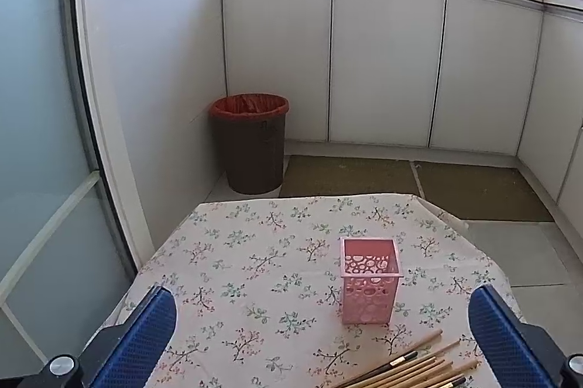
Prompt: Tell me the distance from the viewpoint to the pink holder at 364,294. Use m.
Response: around 0.446 m

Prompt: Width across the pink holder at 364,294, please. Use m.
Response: around 0.070 m

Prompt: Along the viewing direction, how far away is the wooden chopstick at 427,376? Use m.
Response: around 0.397 m

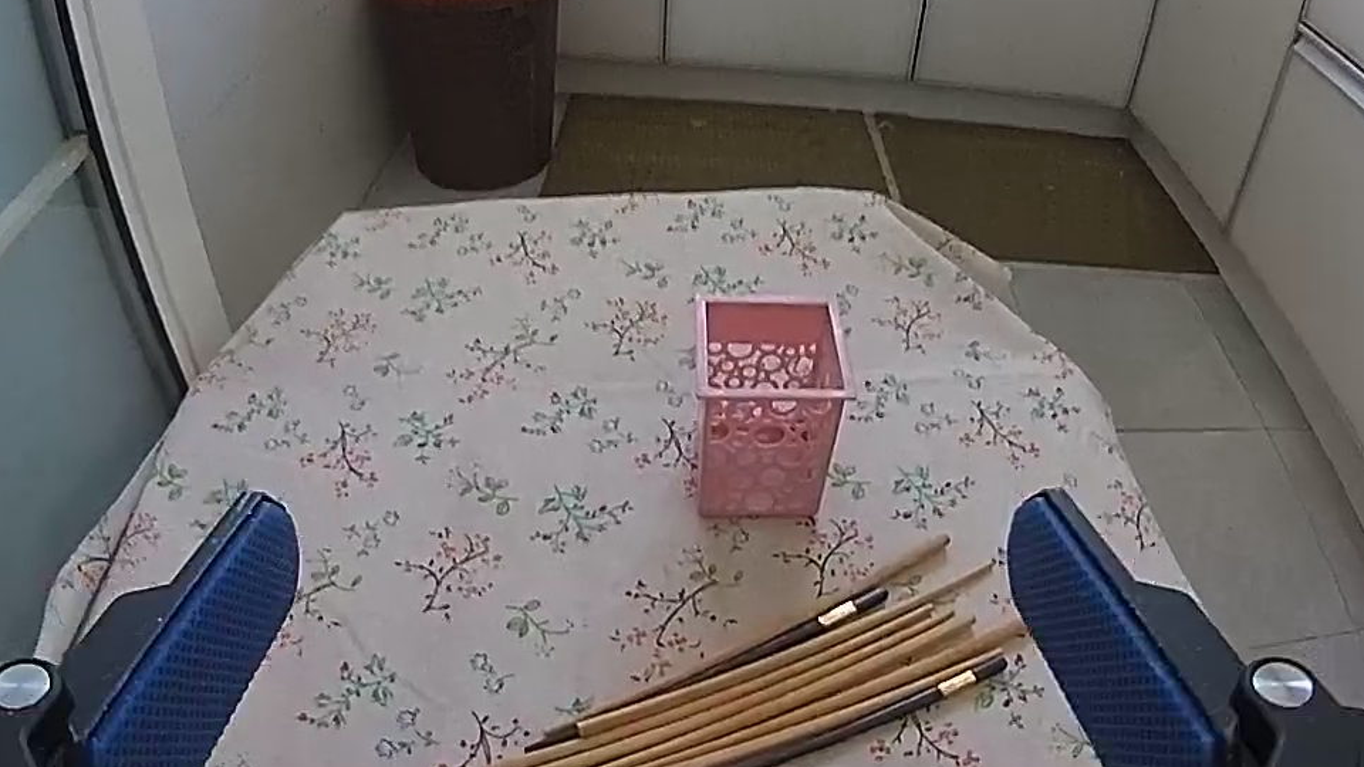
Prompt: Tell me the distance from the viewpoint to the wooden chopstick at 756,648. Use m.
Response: around 0.398 m

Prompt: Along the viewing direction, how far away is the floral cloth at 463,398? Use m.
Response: around 0.538 m

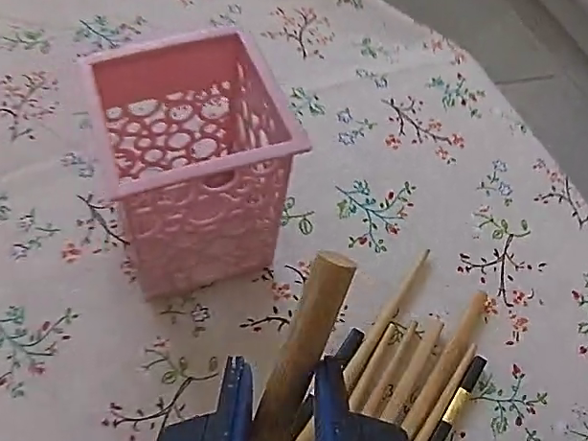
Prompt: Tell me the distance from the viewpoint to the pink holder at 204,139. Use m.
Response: around 0.302 m

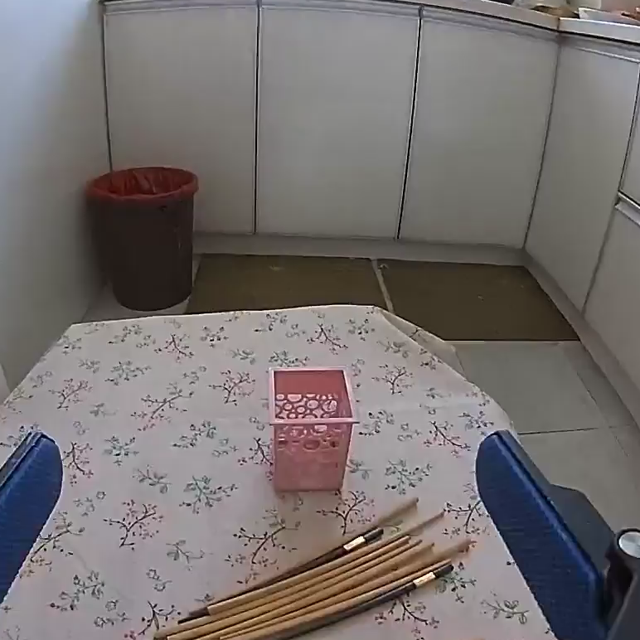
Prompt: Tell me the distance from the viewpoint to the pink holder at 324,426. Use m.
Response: around 0.427 m

